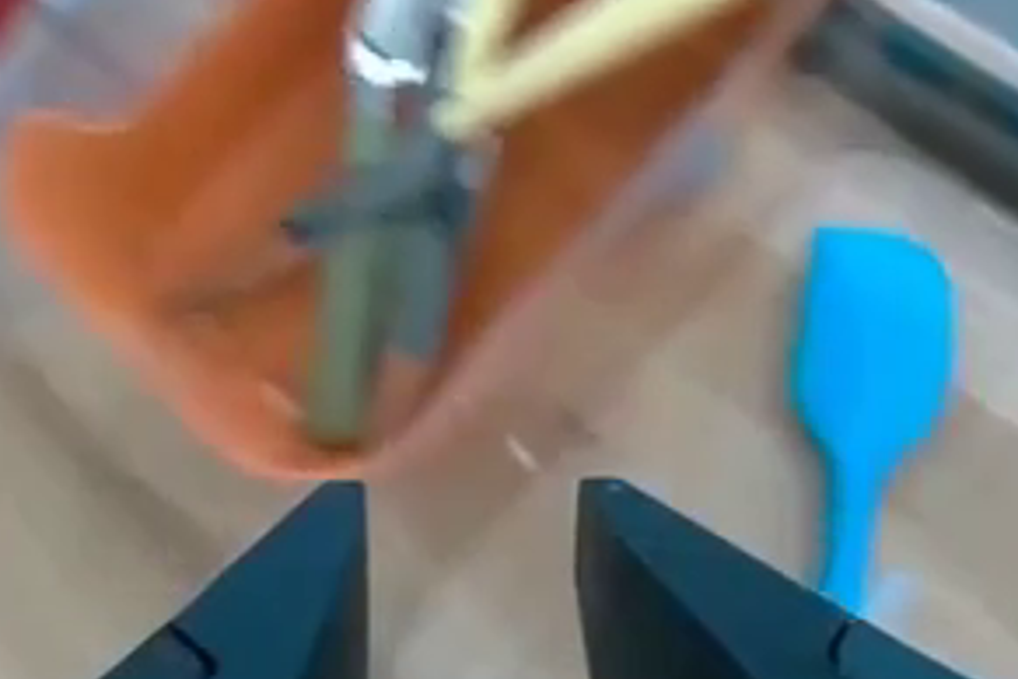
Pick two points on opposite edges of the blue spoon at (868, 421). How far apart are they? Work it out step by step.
Real span ~ 3.6 cm
Edges: (795, 421), (939, 421)
Apparent span = 939 - 795 = 144 px
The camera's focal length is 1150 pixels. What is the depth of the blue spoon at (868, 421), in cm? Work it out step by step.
Distance = focal length * real span / apparent span = 1150 * 3.6 / 144 = 28.8 cm
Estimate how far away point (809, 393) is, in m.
0.310
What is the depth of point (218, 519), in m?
0.346
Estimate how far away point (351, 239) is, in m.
0.329
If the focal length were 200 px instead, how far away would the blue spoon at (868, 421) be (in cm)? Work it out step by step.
Distance = focal length * real span / apparent span = 200 * 3.6 / 144 = 5.0 cm
